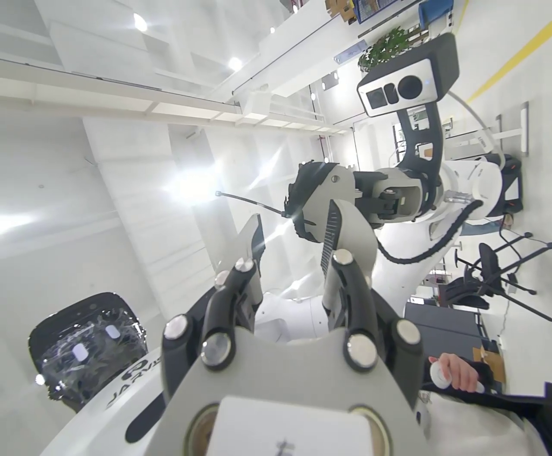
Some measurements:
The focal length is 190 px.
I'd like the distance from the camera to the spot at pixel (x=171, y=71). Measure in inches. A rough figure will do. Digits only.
154
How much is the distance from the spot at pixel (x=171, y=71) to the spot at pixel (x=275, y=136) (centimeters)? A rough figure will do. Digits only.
285
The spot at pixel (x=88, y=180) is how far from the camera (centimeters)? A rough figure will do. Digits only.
359
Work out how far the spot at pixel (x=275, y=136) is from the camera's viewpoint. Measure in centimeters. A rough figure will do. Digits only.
593
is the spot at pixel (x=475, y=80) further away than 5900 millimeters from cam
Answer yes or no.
no
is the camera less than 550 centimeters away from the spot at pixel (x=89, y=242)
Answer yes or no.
yes
